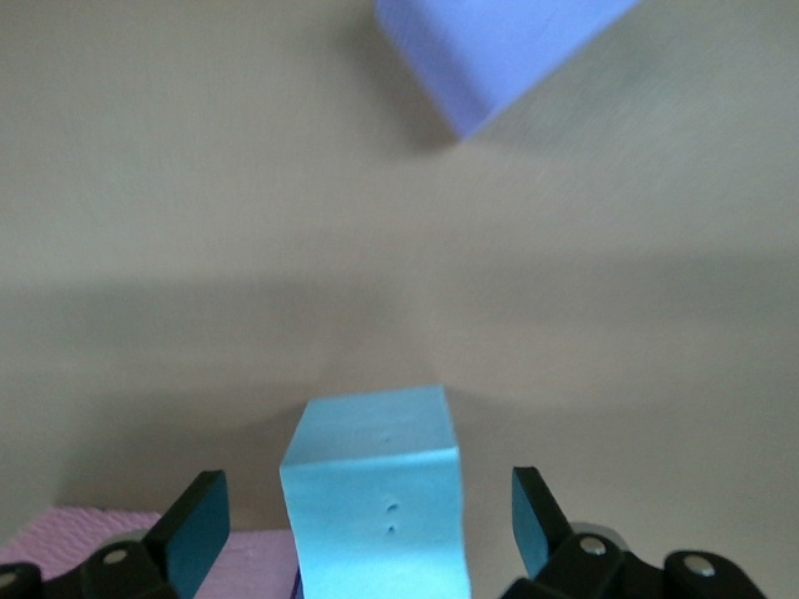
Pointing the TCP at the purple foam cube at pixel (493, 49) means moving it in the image up.
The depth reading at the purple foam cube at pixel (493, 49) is 13.9 cm.
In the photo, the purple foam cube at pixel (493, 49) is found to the right of the gripper.
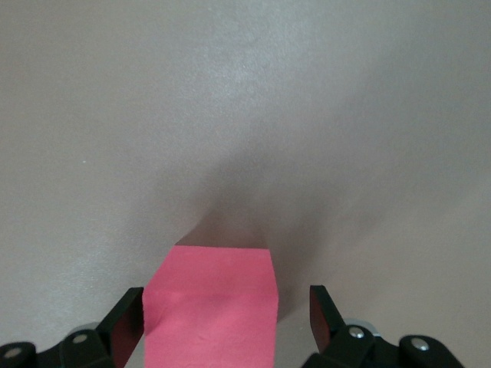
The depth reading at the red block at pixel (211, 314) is 12.9 cm.
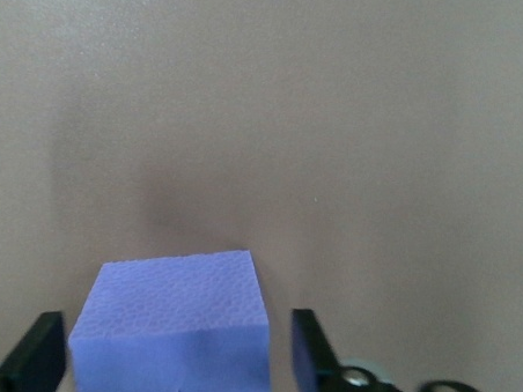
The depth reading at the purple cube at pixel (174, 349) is 12.4 cm.
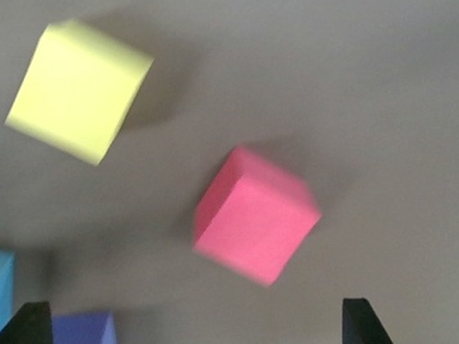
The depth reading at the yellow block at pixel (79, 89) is 29.1 cm.
